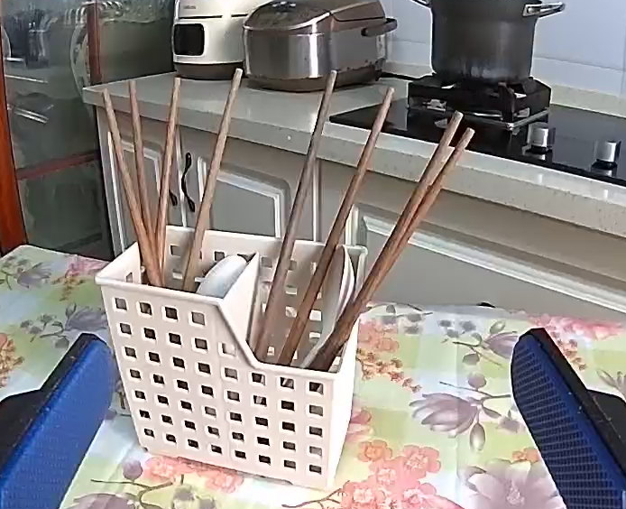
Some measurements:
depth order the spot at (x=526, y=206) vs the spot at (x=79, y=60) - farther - the spot at (x=79, y=60)
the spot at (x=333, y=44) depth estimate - 44 inches
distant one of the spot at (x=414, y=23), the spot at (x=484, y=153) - the spot at (x=414, y=23)
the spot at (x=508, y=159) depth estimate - 28 inches
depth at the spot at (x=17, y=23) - 49 inches
